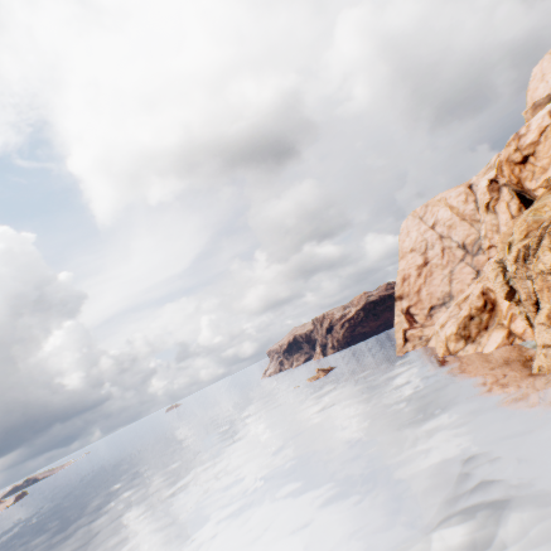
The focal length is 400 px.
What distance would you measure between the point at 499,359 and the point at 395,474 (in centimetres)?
2629

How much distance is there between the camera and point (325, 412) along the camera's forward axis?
68380mm

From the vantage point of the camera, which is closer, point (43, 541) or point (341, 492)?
point (341, 492)

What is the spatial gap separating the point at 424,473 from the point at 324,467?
13.7 metres

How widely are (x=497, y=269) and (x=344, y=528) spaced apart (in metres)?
36.0

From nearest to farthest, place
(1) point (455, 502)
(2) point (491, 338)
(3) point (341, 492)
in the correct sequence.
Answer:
(1) point (455, 502) → (3) point (341, 492) → (2) point (491, 338)

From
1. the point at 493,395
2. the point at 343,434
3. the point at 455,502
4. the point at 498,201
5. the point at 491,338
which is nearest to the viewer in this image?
the point at 455,502

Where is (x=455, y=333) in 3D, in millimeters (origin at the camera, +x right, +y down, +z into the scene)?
(27657, 9014, 66752)

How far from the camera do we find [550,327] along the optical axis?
43.1 metres

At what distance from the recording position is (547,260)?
43535 millimetres

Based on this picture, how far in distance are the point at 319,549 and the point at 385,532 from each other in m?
4.91

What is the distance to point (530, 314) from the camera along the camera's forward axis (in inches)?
1872

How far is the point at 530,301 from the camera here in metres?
46.3

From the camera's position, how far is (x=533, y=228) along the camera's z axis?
47.3m

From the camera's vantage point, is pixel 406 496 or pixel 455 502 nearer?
pixel 455 502

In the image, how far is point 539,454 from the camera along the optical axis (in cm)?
2909

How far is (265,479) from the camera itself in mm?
48953

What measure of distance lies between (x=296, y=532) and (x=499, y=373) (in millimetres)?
29680

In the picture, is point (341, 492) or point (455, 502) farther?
point (341, 492)

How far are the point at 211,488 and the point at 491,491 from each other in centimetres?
3946

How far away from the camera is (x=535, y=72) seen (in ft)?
267

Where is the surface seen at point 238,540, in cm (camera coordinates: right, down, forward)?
(-350, 2344, 3615)

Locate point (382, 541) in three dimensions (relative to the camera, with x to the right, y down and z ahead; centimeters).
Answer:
(657, 1687, 2687)
